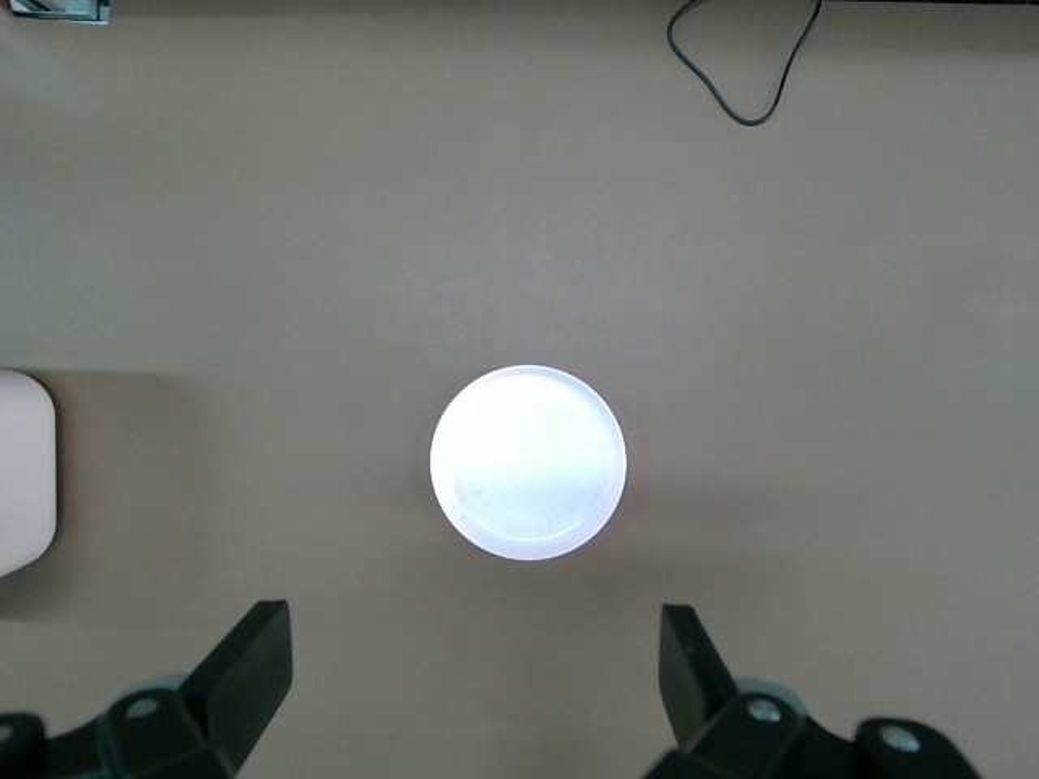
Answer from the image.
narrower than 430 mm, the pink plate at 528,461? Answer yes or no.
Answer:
yes
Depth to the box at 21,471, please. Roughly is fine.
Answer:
about 582 mm
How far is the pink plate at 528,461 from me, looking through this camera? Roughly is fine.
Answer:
about 612 mm
